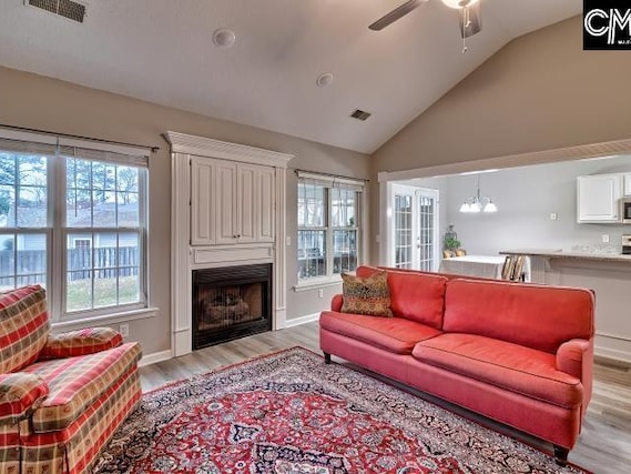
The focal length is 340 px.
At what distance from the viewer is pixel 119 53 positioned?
293cm

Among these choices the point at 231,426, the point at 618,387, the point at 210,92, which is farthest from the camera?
the point at 210,92

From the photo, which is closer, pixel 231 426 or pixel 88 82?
pixel 231 426

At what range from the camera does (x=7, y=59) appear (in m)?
2.73

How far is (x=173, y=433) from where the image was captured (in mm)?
2243

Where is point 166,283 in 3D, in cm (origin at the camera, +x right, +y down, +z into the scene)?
(-156, 49, 365)

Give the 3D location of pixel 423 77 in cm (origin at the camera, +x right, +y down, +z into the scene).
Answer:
(134, -199, 427)

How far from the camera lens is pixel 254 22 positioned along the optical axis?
2.96 meters

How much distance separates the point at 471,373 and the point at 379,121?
371cm

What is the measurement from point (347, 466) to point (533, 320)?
1690 millimetres

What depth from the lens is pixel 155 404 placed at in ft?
8.54

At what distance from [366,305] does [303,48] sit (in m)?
2.59

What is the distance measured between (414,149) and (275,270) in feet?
8.93

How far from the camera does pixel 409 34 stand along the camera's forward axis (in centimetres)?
358

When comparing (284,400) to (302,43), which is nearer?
(284,400)

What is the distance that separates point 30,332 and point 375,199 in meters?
4.66

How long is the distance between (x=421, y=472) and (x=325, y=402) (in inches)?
35.2

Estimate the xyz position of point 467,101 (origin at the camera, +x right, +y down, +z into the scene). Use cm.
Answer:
(199, -177, 446)

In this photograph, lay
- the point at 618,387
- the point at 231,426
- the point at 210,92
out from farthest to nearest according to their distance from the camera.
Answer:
the point at 210,92, the point at 618,387, the point at 231,426

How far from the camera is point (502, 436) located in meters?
2.17

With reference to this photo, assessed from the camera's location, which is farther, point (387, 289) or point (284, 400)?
point (387, 289)

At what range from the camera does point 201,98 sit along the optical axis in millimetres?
3640

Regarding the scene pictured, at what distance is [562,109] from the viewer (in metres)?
3.68
